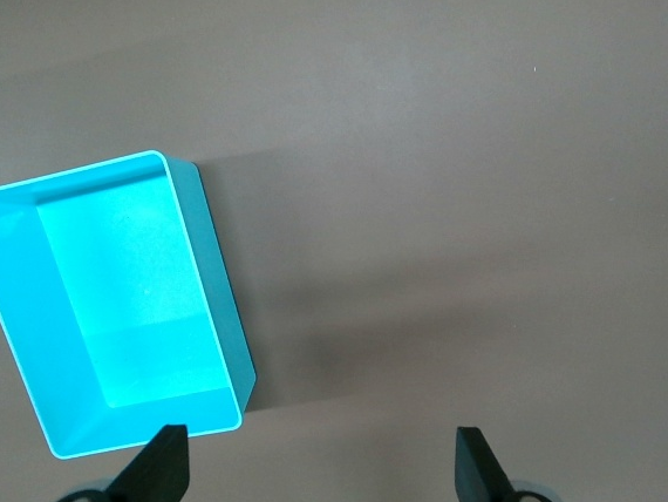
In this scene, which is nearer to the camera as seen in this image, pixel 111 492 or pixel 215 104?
pixel 111 492

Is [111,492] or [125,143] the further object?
[125,143]

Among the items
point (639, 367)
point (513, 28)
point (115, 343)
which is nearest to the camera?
point (513, 28)

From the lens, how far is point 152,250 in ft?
1.968

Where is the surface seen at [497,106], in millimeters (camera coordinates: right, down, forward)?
(191, -169, 526)

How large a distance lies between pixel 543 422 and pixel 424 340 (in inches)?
7.82

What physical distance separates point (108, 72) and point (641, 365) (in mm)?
763

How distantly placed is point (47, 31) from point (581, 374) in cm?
79.0

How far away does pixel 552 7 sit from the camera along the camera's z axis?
502 mm

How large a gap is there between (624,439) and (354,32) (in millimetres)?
625

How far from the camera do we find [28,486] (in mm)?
682

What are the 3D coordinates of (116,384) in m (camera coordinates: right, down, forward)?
(-0.304, 0.186, 0.639)

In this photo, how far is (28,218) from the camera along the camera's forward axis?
58.8 centimetres

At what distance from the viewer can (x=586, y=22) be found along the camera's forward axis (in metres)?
0.501

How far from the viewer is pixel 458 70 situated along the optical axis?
52.3 centimetres

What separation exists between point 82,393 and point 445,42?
0.636 metres

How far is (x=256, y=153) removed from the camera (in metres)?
0.564

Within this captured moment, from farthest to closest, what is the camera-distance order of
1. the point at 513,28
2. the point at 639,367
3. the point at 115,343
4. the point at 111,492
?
the point at 115,343 → the point at 639,367 → the point at 513,28 → the point at 111,492

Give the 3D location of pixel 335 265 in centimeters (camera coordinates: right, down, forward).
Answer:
(0.3, 1.9, 57.9)

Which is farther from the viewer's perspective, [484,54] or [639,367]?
[639,367]

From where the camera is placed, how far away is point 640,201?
528mm

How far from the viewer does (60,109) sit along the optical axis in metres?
0.579

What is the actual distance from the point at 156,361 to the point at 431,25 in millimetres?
552
